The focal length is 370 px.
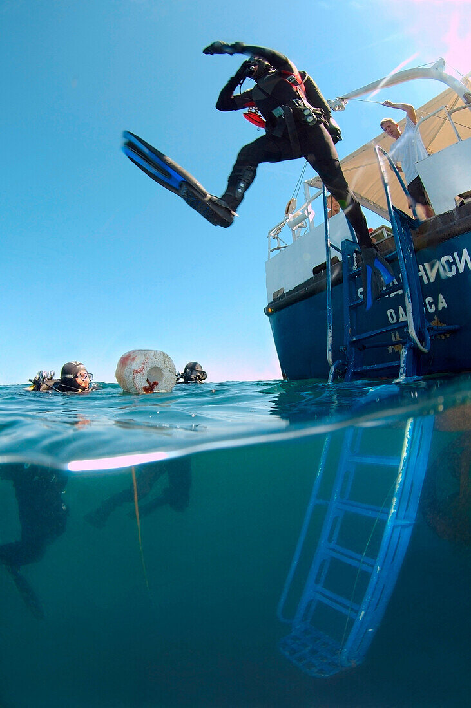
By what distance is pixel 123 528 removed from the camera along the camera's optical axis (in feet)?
17.2

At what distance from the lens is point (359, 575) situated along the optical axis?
4652 mm

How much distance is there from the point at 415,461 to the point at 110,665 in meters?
4.68

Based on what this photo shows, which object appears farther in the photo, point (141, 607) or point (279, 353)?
point (279, 353)

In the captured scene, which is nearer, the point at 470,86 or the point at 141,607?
the point at 141,607

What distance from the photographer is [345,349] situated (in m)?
5.05

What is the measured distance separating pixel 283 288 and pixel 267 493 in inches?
171

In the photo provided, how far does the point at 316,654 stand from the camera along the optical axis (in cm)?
327

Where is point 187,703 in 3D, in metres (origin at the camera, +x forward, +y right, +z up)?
(2.88, -0.38, -2.76)

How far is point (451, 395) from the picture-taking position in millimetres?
3406

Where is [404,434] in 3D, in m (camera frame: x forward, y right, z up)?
(4.33, 2.01, -0.95)

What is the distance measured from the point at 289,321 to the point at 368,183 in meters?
6.78

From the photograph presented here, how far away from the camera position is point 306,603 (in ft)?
14.8

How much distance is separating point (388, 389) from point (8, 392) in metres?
11.0

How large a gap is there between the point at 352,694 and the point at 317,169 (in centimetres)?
493

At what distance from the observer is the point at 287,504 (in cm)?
905

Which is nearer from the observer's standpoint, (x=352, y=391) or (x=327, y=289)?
(x=352, y=391)

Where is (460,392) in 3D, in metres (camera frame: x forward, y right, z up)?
(3.44, 2.12, -0.36)

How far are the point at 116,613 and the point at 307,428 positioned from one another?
12.1ft

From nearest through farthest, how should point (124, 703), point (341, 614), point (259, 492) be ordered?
point (124, 703) < point (341, 614) < point (259, 492)

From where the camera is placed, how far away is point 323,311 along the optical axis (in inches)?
248

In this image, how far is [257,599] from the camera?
18.6 ft

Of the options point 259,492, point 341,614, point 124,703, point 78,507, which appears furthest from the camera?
point 259,492
